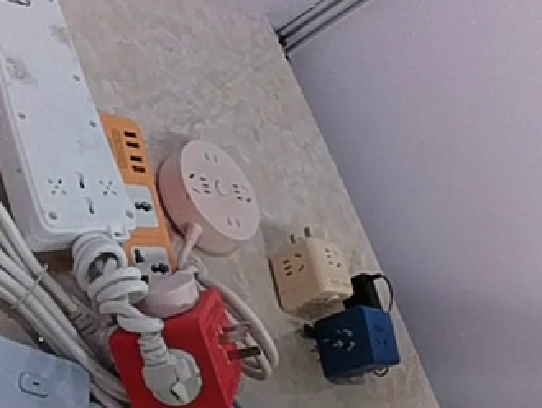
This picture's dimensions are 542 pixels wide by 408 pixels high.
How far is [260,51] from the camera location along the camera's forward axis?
2.601ft

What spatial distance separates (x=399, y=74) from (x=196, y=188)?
19.26 inches

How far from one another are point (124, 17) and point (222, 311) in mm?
353

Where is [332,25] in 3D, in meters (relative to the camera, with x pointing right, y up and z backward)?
(0.098, 0.292, -0.918)

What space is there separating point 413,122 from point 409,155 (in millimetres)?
50

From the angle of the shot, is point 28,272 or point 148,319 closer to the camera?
point 148,319

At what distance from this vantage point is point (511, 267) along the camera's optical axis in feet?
2.484

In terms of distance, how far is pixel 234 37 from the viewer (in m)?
0.750

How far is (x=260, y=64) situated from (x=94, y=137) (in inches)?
16.75

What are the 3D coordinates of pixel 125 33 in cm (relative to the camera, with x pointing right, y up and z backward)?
(-14.7, 17.2, -55.8)

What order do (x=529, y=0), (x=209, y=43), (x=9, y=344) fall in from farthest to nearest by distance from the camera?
(x=529, y=0) → (x=209, y=43) → (x=9, y=344)

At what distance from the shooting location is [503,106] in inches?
30.24

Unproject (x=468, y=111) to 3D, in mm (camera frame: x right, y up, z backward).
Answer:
(283, 136, -796)

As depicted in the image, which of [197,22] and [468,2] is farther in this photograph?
[468,2]

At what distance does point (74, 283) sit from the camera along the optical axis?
0.366 metres

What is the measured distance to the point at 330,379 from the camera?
56.6 centimetres

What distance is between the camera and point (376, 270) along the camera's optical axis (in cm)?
78.3

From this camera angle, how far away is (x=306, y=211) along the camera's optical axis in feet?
2.252

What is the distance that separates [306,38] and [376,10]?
129mm

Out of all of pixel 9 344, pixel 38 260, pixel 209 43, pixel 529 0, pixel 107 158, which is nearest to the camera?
pixel 9 344

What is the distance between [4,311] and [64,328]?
41 mm

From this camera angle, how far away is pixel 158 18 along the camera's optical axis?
2.027ft

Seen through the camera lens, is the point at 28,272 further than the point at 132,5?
No
